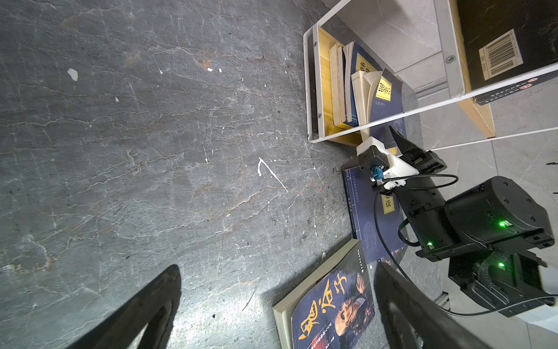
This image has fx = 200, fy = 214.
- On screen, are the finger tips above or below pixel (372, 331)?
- Above.
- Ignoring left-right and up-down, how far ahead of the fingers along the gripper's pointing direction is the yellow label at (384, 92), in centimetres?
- ~34.0 cm.
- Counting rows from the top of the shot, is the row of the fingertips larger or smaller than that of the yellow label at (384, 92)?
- Larger.
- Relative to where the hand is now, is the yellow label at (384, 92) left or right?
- Right.
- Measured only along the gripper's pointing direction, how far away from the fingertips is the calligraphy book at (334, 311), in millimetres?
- ~118 mm.
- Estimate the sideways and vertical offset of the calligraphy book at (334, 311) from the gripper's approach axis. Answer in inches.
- Right 3.6 in, down 9.7 in.
